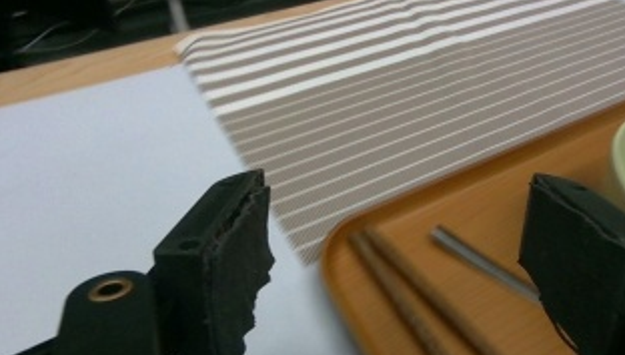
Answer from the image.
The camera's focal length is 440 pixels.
Operator: Say how far the point at (x=427, y=1) is from the point at (x=219, y=63). Give it in centimetres. Just the number.
Robot: 23.4
Operator: Say how far the point at (x=281, y=215) is from the point at (x=447, y=1). Give it in centimetres. Just the number.
Robot: 33.0
Operator: Say how far the point at (x=227, y=221) is from the point at (x=355, y=97). Give it in centimetres. Just the number.
Robot: 26.4
Operator: i need the depth for the point at (x=355, y=97)
Give it in centimetres. Just the number.
Robot: 33.1
Operator: Find the distance between the point at (x=281, y=215) and the camera. Give it in centimetres. Just the number.
Robot: 25.2
Operator: Is the distance from the camera to the point at (x=429, y=23) greater than the distance to the point at (x=227, y=221)?
Robot: yes
Operator: Is the point at (x=427, y=1) out past 66 cm from the camera?
Robot: no
Operator: Tell me by how much the point at (x=447, y=1) is farther from the camera than the point at (x=219, y=63). Give it in centimetres. Just the number.
Robot: 8.1
